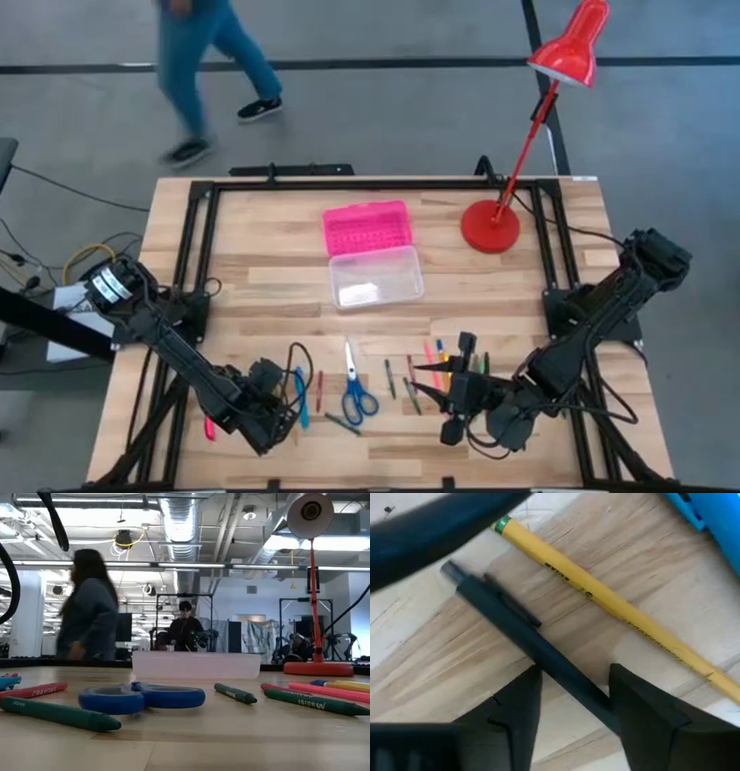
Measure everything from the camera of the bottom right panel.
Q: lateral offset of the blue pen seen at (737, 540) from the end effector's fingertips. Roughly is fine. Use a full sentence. The off-center distance of the blue pen seen at (737, 540) from the gripper centerline is 5 centimeters to the right.
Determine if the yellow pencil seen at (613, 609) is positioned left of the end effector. no
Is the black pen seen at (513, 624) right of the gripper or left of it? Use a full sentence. To reach the black pen seen at (513, 624), the hand has to go left.
